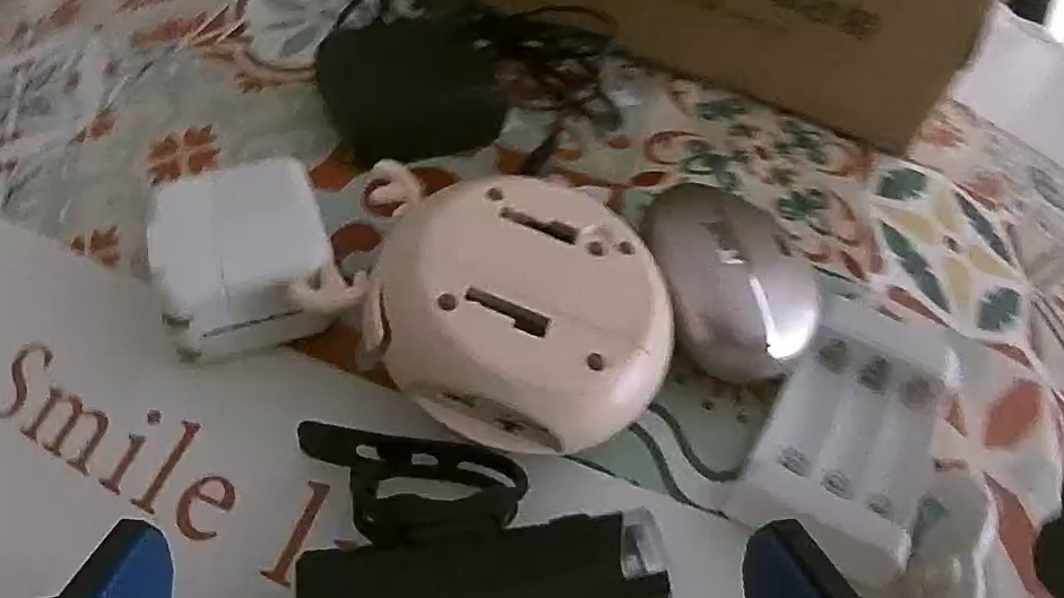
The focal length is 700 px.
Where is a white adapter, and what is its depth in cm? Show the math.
Position in the image: (234, 262)
Edge pixels: (153, 286), (326, 231)
Size in pixels = √((326 - 153)² + (286 - 231)²) = 182 px
Actual size ≈ 4.3 cm
Distance = focal length · actual size / size in pixels = 700 · 4.3 / 182 = 16.5 cm
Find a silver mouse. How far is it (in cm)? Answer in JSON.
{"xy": [737, 285], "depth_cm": 16.5}
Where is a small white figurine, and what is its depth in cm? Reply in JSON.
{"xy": [946, 568], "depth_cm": 13.0}
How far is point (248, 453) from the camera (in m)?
0.159
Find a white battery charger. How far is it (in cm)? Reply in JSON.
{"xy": [850, 438], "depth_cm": 16.0}
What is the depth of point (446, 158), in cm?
22.1
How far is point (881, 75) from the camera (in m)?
0.217
